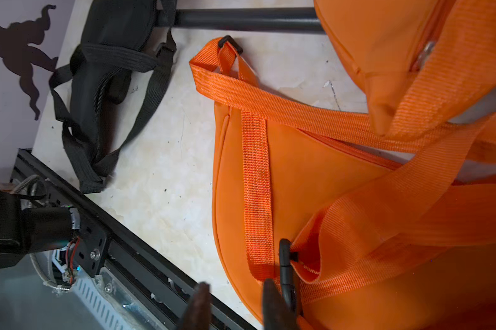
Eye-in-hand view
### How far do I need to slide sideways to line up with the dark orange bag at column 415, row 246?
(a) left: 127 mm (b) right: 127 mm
b

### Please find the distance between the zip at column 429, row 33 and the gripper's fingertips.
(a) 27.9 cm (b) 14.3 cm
b

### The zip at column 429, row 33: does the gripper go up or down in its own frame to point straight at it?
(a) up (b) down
a

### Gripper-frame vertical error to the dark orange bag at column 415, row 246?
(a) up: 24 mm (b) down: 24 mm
b

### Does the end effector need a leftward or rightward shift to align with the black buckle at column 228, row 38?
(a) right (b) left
b

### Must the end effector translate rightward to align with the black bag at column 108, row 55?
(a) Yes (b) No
b

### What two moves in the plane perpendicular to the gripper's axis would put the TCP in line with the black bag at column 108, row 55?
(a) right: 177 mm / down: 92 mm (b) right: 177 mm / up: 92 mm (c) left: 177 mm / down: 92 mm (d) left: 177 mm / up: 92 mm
d

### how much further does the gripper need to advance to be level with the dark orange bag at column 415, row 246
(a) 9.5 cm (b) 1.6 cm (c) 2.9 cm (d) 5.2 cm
d

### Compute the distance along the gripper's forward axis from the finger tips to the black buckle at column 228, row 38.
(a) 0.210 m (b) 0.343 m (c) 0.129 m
a

